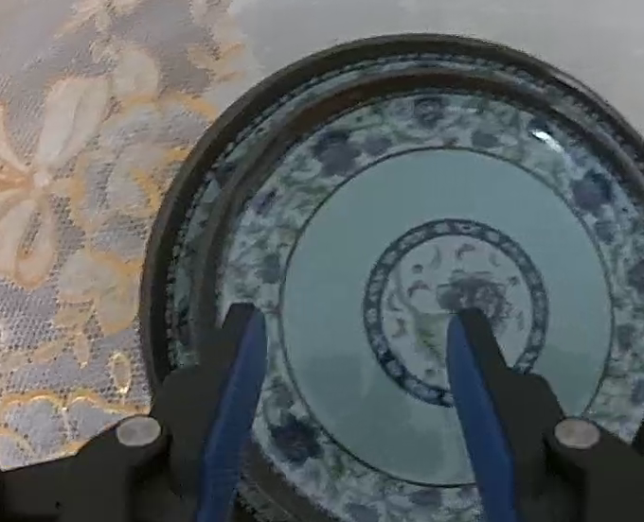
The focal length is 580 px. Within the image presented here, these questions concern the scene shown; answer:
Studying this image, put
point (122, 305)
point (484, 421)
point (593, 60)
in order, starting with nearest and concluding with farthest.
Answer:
point (484, 421) < point (122, 305) < point (593, 60)

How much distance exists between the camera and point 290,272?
0.535 ft

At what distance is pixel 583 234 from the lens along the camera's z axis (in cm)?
16.9

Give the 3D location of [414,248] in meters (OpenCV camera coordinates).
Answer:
(0.027, -0.004, 0.169)

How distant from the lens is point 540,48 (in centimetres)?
20.2

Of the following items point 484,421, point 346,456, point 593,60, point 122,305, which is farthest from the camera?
point 593,60

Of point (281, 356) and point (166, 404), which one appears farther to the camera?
point (281, 356)

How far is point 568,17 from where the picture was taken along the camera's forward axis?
0.677 feet

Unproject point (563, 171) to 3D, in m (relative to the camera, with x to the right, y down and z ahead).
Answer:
(0.077, -0.027, 0.173)

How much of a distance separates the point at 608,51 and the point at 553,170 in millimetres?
76

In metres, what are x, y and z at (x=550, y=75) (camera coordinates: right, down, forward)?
(0.075, -0.060, 0.173)

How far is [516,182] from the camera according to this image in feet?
0.57

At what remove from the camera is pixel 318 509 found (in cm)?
14.3

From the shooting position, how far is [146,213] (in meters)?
0.18

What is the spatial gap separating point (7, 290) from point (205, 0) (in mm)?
126

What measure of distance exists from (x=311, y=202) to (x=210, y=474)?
0.10 meters

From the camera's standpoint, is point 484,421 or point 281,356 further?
point 281,356

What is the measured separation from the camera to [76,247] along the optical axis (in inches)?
6.87

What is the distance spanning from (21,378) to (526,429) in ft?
0.49

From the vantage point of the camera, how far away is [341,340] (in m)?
0.16

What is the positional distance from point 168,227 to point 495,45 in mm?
118

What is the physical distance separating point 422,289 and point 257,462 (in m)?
0.07
